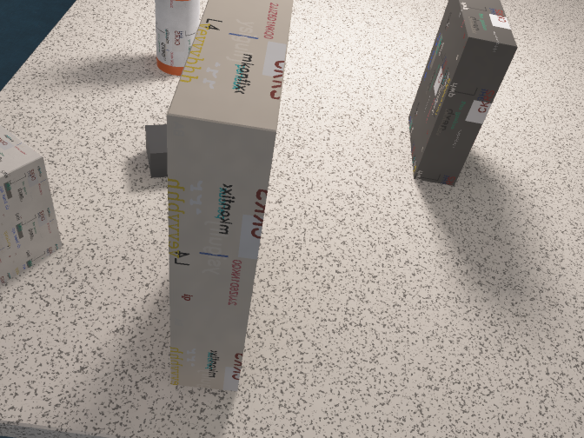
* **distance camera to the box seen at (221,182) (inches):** 14.1
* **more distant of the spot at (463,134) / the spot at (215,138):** spot at (463,134)
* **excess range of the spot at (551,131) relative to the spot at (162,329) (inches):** 14.0
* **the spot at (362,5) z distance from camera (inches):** 45.6
